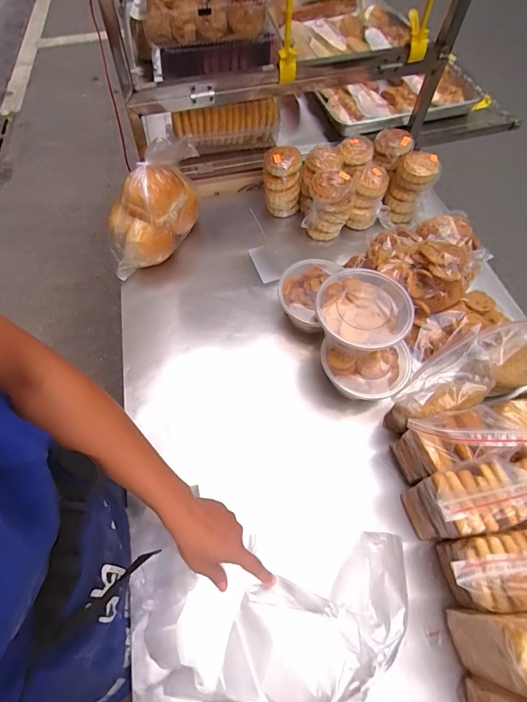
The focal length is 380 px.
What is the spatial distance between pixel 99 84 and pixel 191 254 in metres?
2.18

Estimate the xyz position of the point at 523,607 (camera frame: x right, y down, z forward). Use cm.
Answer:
(28.3, 28.0, 47.1)

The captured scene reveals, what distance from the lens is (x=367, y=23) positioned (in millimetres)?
1099

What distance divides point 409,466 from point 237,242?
58.9 centimetres

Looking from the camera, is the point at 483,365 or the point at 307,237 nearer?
the point at 483,365

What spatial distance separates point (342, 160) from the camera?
815 mm

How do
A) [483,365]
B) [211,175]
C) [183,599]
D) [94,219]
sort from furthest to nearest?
[94,219] → [211,175] → [483,365] → [183,599]

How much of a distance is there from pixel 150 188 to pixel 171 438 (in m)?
0.48

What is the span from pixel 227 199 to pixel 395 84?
0.53m

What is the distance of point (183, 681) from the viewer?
1.627 ft

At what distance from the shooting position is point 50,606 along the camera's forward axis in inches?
13.47

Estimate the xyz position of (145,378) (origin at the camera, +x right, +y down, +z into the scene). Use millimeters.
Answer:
(-224, 49, 696)

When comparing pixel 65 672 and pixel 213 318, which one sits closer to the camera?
pixel 65 672

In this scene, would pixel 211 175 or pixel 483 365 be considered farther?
pixel 211 175

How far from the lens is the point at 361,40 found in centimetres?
109.1

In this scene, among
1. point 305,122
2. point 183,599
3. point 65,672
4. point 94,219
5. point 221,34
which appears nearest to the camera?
point 65,672

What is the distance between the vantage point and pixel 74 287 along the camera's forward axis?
166.8 cm

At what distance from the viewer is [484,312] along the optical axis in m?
0.74

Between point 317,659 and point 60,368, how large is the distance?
0.48 metres

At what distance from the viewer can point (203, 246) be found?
889 mm

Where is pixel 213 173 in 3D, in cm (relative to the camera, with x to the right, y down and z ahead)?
(-12.7, -44.1, 89.6)

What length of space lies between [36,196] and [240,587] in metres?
2.14

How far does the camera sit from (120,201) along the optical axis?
28.10 inches
